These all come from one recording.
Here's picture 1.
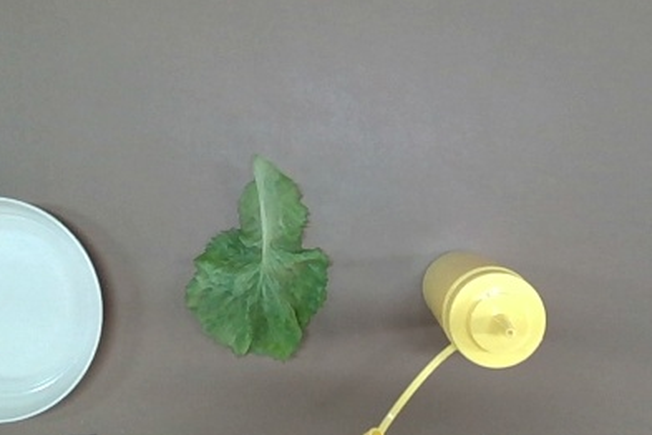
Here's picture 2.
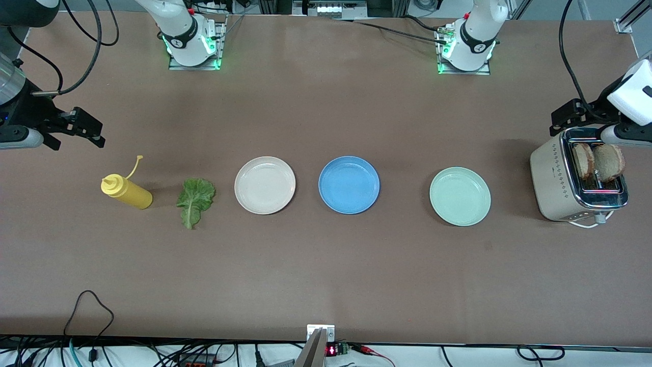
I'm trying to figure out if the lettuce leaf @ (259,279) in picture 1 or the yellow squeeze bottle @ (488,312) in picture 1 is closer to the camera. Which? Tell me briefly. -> Looks like the yellow squeeze bottle.
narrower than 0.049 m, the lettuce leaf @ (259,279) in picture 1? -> No.
